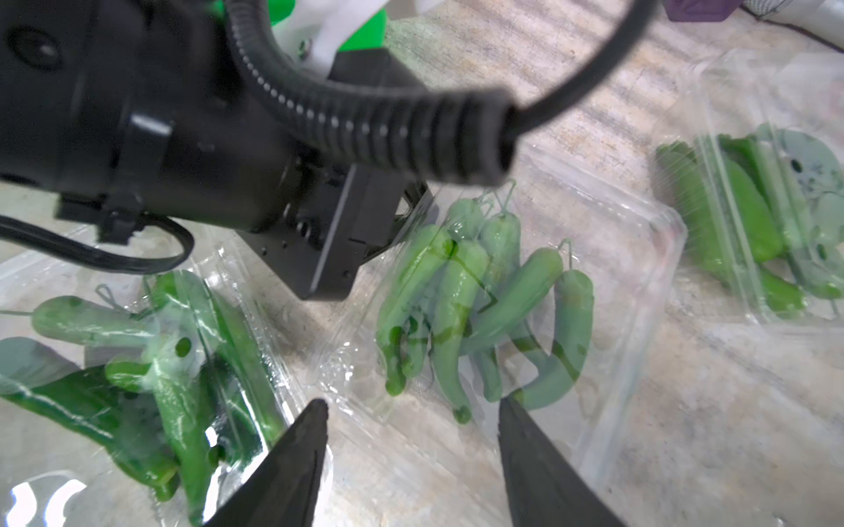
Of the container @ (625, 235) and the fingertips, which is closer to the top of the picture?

the container @ (625, 235)

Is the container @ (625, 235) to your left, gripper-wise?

no

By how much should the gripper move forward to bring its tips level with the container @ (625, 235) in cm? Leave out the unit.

15.1

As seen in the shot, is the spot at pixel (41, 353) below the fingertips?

no

